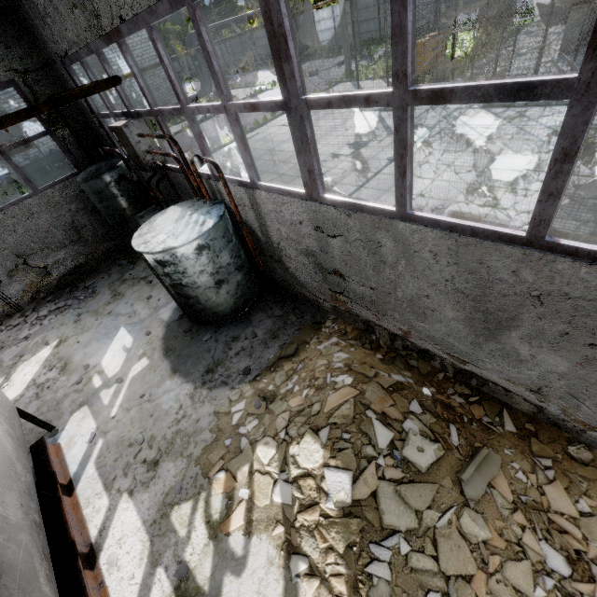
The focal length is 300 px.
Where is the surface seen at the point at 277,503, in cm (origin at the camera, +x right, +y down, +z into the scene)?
(-27, 267, 389)

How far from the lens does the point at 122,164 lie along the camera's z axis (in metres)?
8.83

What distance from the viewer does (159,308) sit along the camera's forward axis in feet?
25.8

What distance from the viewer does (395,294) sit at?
4379 mm

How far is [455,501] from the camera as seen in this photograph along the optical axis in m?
3.38

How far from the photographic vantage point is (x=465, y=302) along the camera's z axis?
358 cm

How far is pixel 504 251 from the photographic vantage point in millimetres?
2852

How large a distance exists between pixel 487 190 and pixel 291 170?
24.3ft

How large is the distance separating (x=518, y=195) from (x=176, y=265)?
27.6 feet

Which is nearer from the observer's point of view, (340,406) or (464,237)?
(464,237)

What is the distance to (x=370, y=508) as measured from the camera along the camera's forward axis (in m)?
3.31

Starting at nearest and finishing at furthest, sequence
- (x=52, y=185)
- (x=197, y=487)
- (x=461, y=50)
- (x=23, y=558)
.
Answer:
(x=23, y=558), (x=197, y=487), (x=52, y=185), (x=461, y=50)

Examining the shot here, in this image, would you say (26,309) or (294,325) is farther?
(26,309)

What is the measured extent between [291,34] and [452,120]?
11806 millimetres

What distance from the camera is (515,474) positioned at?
3.54 metres

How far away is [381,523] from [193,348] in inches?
188

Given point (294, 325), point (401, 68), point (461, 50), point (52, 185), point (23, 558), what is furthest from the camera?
point (461, 50)

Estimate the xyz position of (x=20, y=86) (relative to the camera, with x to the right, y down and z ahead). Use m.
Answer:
(-7.35, -5.62, 7.90)

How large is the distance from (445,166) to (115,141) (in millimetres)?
10154

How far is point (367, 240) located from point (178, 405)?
449cm

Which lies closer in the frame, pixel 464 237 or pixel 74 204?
pixel 464 237

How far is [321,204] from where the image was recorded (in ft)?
13.9

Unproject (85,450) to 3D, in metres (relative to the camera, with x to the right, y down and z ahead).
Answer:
(-3.85, 2.74, 5.40)
